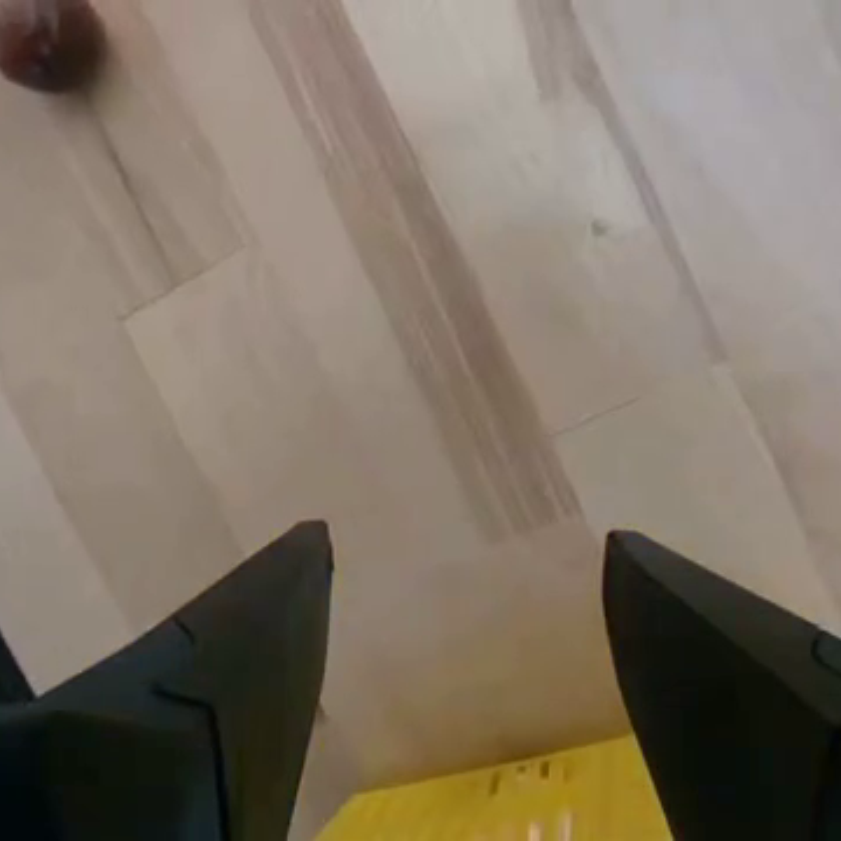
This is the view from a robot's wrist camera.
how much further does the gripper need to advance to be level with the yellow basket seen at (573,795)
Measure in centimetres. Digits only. 4.4
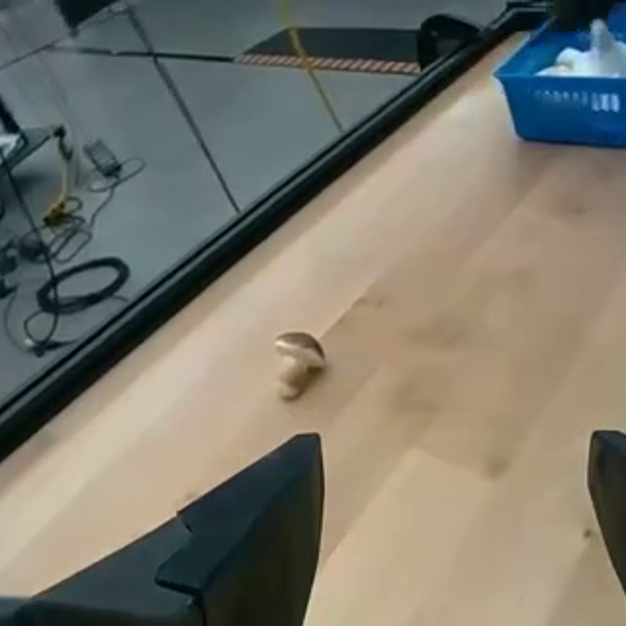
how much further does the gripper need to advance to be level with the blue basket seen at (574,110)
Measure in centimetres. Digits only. 40.7
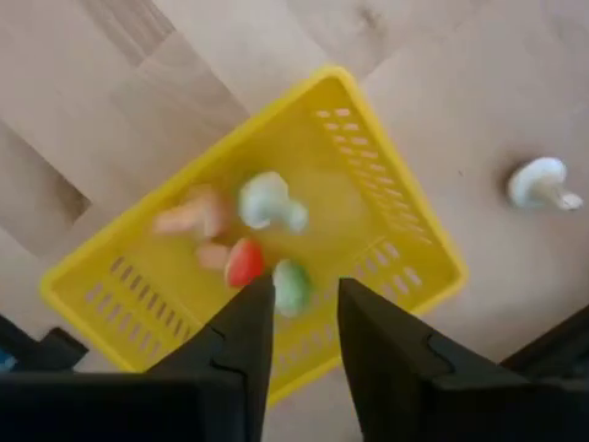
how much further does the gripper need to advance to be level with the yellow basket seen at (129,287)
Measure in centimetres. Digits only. 8.3
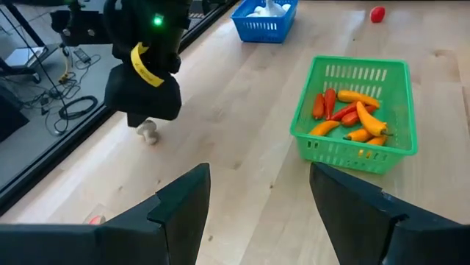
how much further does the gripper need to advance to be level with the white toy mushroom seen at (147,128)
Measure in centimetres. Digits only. 22.3
